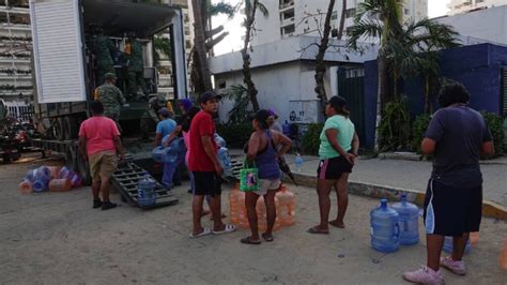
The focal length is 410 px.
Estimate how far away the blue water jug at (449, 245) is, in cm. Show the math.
Edge pixels: (443, 244), (471, 247)
True size ≈ 27.1 cm
Apparent size = √((471 − 443)² + (247 − 244)²) = 28 px
Depth = focal length × true size / apparent size = 410 × 27.1 / 28 = 396.8 cm
